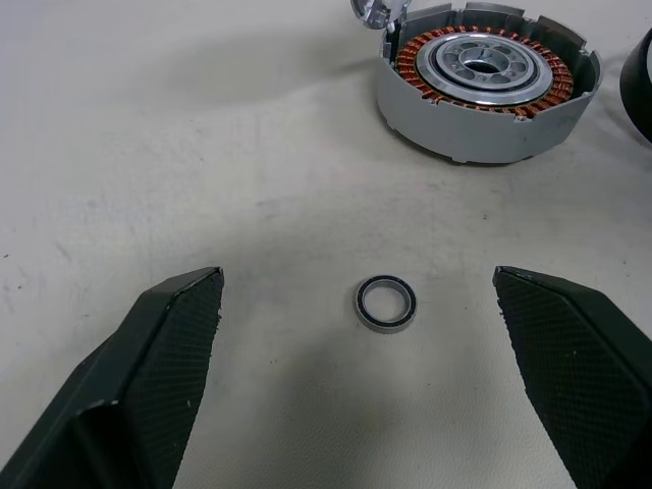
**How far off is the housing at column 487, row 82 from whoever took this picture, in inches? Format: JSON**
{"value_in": 6.4}

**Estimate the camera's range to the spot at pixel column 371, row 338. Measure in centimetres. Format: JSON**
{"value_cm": 12.1}

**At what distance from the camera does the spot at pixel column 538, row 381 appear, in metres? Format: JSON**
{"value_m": 0.084}

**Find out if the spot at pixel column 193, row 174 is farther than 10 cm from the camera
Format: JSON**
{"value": true}

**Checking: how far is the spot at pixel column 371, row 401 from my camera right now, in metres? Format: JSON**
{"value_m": 0.111}

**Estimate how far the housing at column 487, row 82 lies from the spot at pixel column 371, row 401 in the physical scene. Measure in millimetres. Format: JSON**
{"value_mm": 134}

